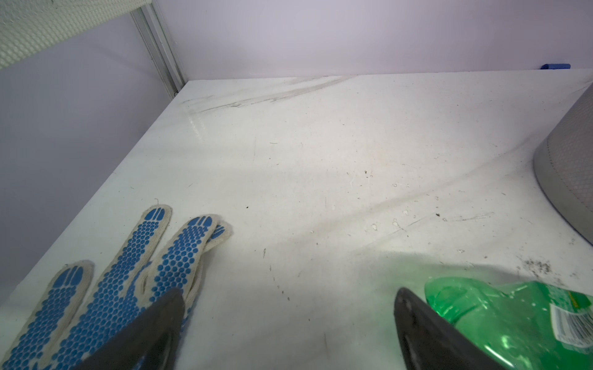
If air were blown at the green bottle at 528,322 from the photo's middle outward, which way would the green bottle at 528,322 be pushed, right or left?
Right
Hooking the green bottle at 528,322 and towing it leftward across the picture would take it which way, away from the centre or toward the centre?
Toward the centre
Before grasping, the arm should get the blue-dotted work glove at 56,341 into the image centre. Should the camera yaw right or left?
Left
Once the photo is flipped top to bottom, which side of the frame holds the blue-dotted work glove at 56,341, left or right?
Left
